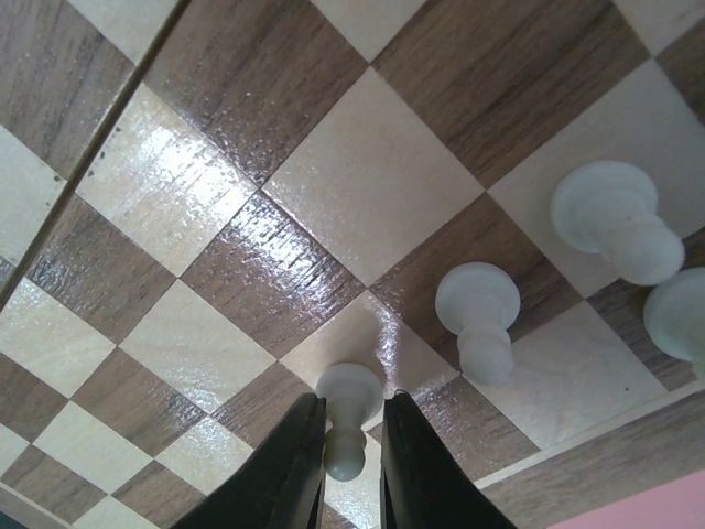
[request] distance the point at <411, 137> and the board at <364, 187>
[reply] 1.3 centimetres
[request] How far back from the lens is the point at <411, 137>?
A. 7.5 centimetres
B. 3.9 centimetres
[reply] A. 7.5 centimetres
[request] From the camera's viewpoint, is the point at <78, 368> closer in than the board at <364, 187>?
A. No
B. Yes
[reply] A. No
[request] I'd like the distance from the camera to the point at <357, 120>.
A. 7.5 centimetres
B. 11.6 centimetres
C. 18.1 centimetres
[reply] A. 7.5 centimetres
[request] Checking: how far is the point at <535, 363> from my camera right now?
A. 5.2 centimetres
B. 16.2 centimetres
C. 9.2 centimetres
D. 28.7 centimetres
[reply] C. 9.2 centimetres
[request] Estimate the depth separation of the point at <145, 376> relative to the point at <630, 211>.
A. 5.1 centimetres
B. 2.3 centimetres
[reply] A. 5.1 centimetres
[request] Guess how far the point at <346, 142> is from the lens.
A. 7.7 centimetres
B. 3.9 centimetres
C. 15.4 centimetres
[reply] A. 7.7 centimetres
